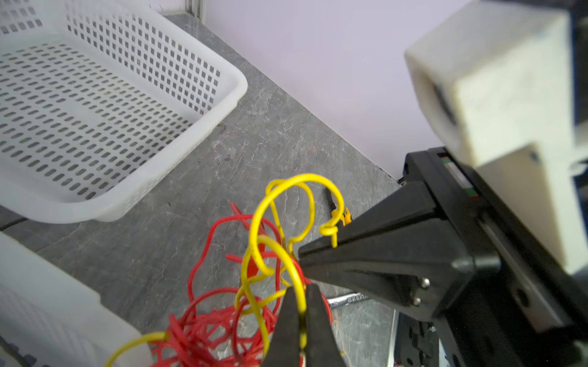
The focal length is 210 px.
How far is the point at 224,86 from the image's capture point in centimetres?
31.1

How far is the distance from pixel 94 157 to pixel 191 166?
108mm

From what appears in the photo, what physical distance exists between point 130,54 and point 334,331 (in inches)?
19.12

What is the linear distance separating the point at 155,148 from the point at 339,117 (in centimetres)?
43.1

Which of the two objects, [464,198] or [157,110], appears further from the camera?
[157,110]

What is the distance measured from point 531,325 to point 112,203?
240 millimetres

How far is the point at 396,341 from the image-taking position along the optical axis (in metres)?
0.303

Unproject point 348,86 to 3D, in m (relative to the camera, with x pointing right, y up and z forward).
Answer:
(0.123, 0.218, 0.509)

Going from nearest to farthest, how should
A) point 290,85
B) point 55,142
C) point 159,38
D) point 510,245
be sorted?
1. point 510,245
2. point 55,142
3. point 159,38
4. point 290,85

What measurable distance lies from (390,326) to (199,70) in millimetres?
461

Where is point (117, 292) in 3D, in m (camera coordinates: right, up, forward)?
(-0.182, -0.105, 0.207)

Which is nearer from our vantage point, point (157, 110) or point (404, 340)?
point (404, 340)

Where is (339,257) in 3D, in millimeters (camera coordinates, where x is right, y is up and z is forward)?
(21, -37, 106)

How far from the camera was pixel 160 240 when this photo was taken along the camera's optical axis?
9.67 inches

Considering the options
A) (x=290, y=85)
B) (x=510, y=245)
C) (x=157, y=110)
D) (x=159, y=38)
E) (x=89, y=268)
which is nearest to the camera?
(x=510, y=245)

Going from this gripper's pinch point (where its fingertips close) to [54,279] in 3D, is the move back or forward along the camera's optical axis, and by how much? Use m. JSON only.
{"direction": "forward", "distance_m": 0.029}

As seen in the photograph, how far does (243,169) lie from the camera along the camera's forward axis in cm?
34.7

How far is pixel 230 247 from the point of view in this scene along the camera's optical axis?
0.900 ft

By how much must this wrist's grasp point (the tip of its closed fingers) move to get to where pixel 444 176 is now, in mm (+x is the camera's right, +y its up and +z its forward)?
(77, 53, 14)

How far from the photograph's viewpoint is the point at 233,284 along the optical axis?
0.253m

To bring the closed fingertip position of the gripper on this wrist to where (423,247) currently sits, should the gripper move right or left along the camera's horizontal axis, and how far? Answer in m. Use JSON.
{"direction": "right", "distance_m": 0.054}

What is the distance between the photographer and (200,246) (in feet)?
0.852

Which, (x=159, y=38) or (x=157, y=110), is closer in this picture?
(x=159, y=38)

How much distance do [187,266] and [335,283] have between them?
0.202 metres

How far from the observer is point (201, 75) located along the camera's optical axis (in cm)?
31.3

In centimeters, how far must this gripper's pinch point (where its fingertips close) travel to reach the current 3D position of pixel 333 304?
23.1

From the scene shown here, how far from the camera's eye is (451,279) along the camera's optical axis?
0.273ft
